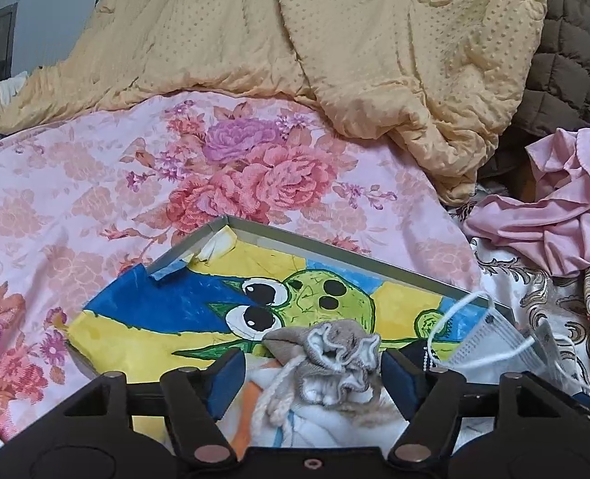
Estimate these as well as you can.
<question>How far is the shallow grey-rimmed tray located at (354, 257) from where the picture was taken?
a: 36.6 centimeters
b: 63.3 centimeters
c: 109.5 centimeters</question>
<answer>a</answer>
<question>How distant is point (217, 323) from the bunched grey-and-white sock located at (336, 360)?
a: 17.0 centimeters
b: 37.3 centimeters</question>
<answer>a</answer>
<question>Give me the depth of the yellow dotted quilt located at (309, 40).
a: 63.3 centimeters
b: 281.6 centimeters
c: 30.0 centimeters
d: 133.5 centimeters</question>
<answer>a</answer>
